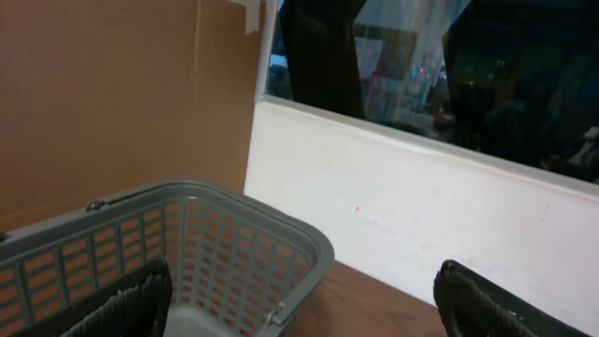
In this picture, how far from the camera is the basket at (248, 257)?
0.477m.
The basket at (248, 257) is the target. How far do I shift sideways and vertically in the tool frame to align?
Left: 0.084m, then down: 0.263m.
